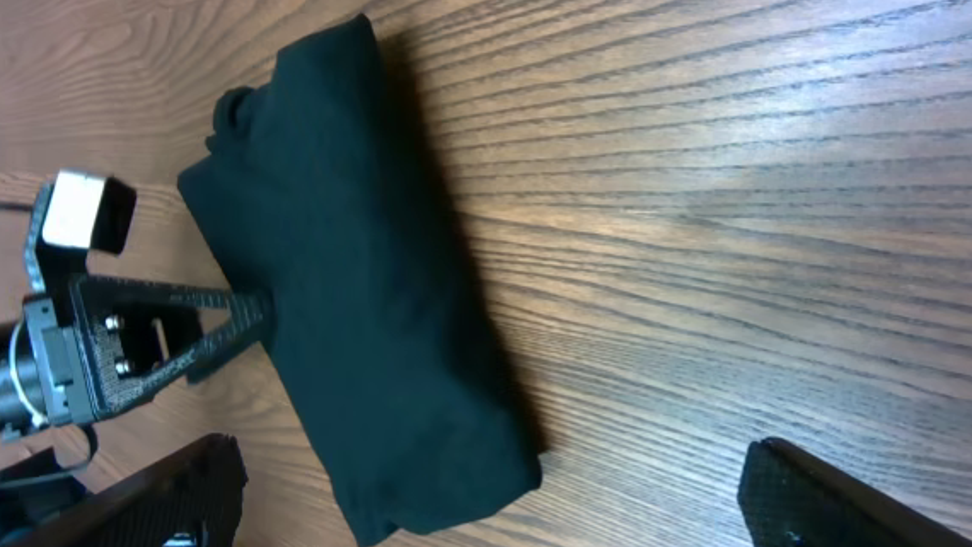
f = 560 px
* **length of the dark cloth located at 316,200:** 24 cm
